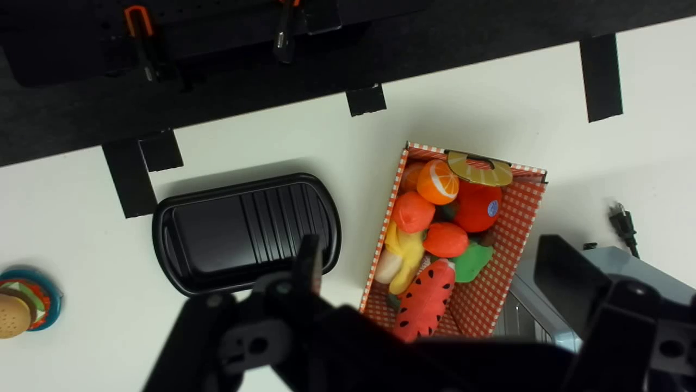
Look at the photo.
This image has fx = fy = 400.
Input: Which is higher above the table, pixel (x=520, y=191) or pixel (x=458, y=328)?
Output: Pixel (x=520, y=191).
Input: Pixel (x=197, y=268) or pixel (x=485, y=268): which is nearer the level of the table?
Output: Pixel (x=197, y=268).
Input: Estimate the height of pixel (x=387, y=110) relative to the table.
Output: 0.0 centimetres.
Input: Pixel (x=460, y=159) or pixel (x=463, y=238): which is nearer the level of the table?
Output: Pixel (x=463, y=238).
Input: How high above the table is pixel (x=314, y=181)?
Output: 2.5 centimetres.
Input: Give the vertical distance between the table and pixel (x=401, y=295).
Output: 5.8 centimetres.
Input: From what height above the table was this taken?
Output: 55.4 centimetres.
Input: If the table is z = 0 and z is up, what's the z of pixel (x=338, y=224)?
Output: 2.2 centimetres.
